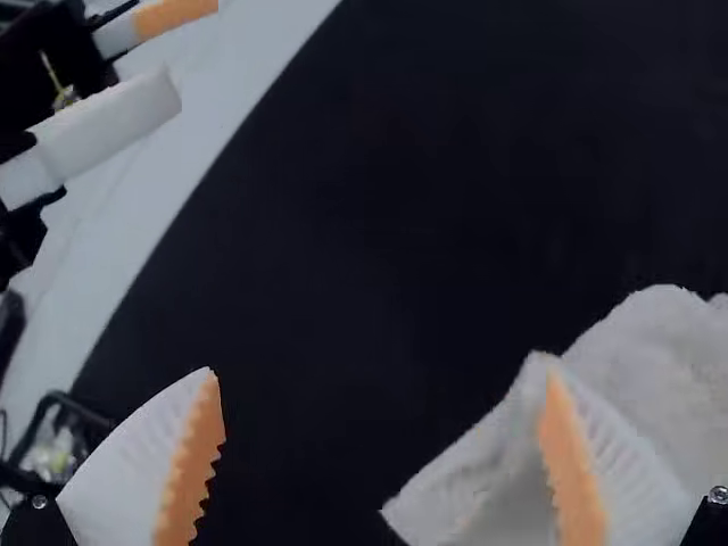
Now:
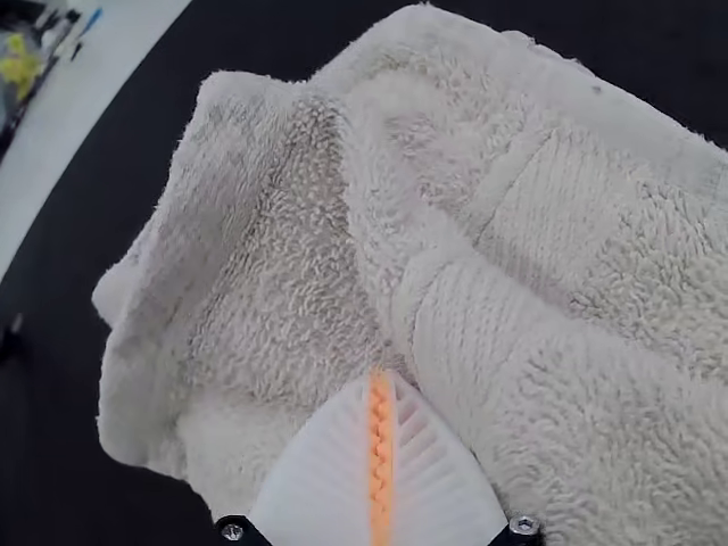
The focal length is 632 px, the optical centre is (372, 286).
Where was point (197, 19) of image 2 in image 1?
[302, 102]
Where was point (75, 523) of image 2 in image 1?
out of view
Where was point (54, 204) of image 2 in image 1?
[151, 287]
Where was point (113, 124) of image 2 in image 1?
[216, 210]
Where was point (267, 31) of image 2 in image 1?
[414, 154]
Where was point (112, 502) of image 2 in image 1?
out of view
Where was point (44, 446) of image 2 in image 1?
out of view
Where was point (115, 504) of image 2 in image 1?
out of view
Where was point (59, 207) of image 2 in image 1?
[162, 295]
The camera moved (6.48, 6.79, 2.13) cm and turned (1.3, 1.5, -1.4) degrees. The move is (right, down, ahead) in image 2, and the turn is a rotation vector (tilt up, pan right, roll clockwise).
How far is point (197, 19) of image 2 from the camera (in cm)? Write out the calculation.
In image 1: (302, 102)
Lens distortion: too large to triangulate
Estimated depth ≈ 37.4 cm
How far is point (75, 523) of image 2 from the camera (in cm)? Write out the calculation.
In image 1: out of view, so can't triangulate
Estimated depth ≈ 20.3 cm
